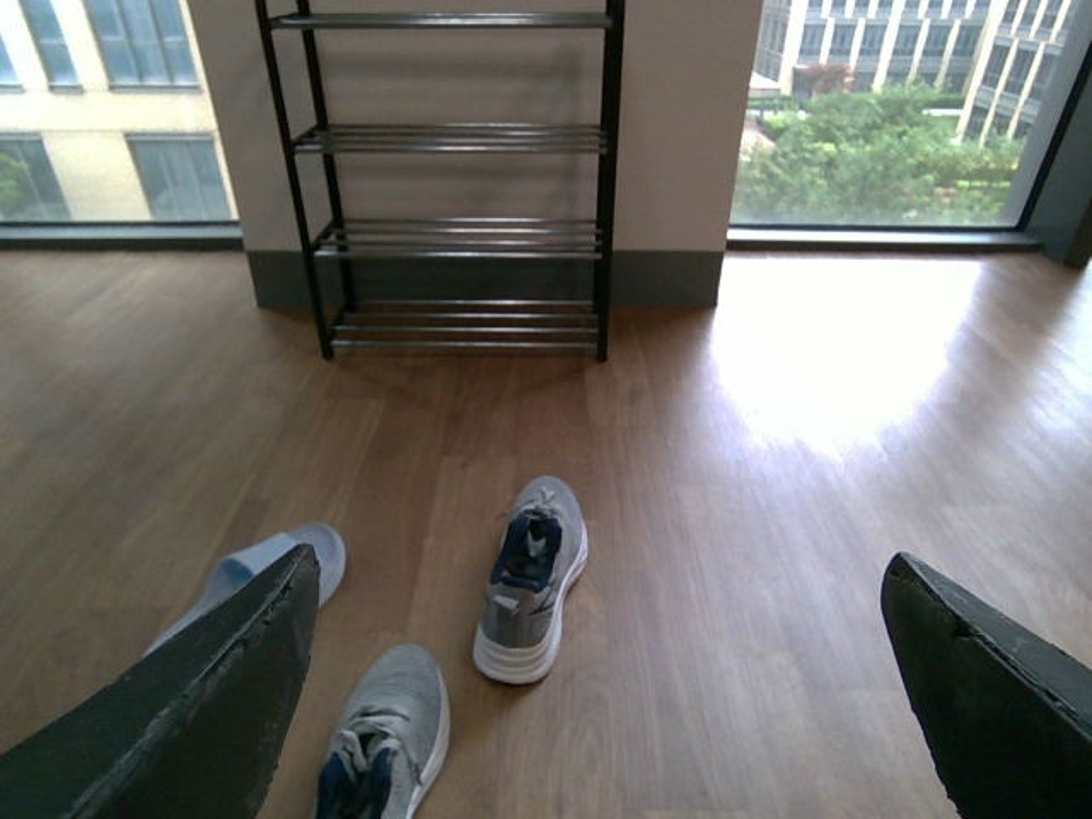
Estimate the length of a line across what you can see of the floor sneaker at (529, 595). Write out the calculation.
Real span: about 21.9 cm
Opposite edges: (502, 681), (565, 485)
Apparent span = sqrt((565 - 502)^2 + (681 - 485)^2) = 206 px
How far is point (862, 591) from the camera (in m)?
0.756
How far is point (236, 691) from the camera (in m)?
0.077
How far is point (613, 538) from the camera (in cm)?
82.2
